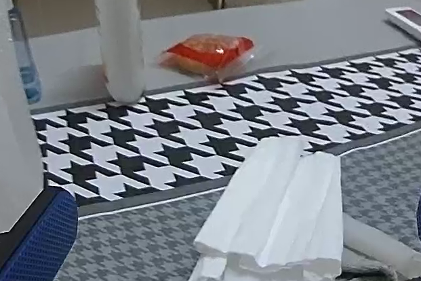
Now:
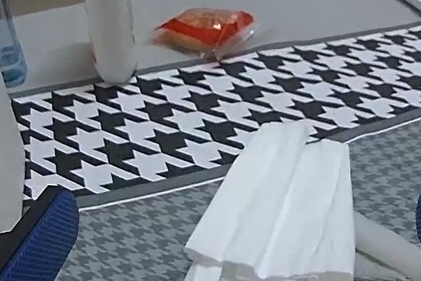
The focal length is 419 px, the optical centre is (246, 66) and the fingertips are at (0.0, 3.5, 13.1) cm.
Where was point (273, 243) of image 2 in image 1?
[272, 238]
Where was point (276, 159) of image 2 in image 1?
[275, 168]
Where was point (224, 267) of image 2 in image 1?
[229, 258]
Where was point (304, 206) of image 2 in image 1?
[299, 207]
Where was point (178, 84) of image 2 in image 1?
[184, 104]
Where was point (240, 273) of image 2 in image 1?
[243, 262]
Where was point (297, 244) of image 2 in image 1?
[293, 238]
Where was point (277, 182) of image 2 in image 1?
[276, 187]
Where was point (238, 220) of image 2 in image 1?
[241, 219]
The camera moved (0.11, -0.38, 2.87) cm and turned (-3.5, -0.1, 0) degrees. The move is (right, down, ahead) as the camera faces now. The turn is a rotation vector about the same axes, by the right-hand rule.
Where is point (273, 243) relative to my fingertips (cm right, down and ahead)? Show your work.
Same point in image 1: (272, 238)
Lens distortion: noticeable, but triangulation still works here
Without the rotation = (272, 238) rotated by (3.5, 0.1, 0) degrees = (272, 209)
Disparity in y = 209 - 243 = -34 px
Pixels from centre = 209 - 66 = 143 px
Depth = (focal length * move down - pixels from centre * move ahead) / disparity = (419 * (-0.38) - 143 * 2.87) / (-34) = (-159.22 - 410.41) / (-34) = -569.63 / (-34) = 16.8 cm
Right of the camera ~ 1.2 cm
Down from the camera ~ 7.5 cm
Offset = (right, down, depth) - fingertips = (1.2, 7.5, 16.8) - (0.0, 3.5, 13.1) = (1.2, 4.0, 3.7) cm
Between the fingers? no
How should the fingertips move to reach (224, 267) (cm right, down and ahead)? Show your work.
Same point in image 1: (229, 258)
Lens distortion: noticeable, but triangulation still works here
Without the rotation = (229, 258) rotated by (3.5, 0.1, 0) degrees = (230, 228)
Disparity in y = 228 - 267 = -39 px
Pixels from centre = 228 - 66 = 162 px
Depth = (focal length * move down - pixels from centre * move ahead) / disparity = (419 * (-0.38) - 162 * 2.87) / (-39) = (-159.22 - 464.94) / (-39) = -624.16 / (-39) = 16.0 cm
Right of the camera ~ -0.9 cm
Down from the camera ~ 8.4 cm
Offset = (right, down, depth) - fingertips = (-0.9, 8.4, 16.0) - (0.0, 3.5, 13.1) = (-0.9, 4.9, 2.9) cm
Between the fingers? no
